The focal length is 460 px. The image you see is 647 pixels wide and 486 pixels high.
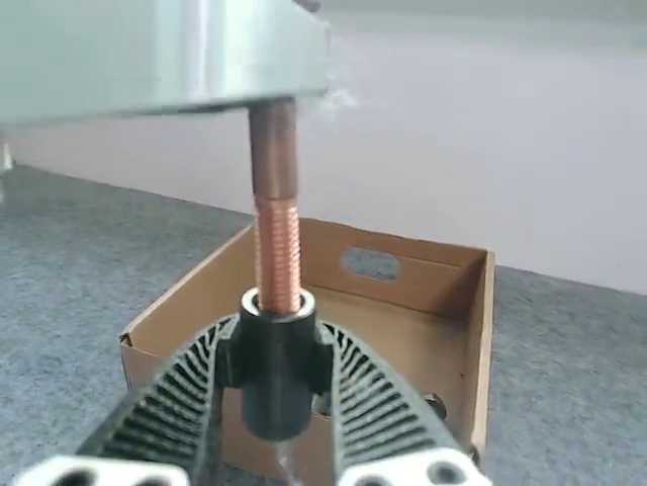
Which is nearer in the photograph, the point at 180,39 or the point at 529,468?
the point at 180,39

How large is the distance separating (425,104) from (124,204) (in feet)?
1.198

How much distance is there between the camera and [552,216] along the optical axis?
1.350 feet

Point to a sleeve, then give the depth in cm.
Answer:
[275,380], 11.2 cm

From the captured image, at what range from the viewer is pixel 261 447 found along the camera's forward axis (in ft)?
0.746

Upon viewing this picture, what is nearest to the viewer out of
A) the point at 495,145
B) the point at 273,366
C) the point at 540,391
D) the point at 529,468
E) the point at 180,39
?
the point at 180,39

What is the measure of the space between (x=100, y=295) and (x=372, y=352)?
336 mm

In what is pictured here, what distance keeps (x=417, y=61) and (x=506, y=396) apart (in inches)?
10.94

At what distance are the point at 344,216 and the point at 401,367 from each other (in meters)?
0.211

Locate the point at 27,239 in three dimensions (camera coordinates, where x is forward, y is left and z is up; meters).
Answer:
(0.467, 0.292, -0.005)

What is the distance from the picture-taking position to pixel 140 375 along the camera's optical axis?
0.244 metres

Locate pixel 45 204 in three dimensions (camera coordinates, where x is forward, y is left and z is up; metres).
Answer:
(0.548, 0.320, 0.036)

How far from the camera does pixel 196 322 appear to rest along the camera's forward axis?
306 millimetres

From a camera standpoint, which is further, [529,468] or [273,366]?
[529,468]

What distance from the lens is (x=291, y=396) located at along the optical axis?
0.114m

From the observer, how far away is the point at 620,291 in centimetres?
41.3

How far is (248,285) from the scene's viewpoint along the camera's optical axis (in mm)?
370

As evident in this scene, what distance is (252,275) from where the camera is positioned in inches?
14.69
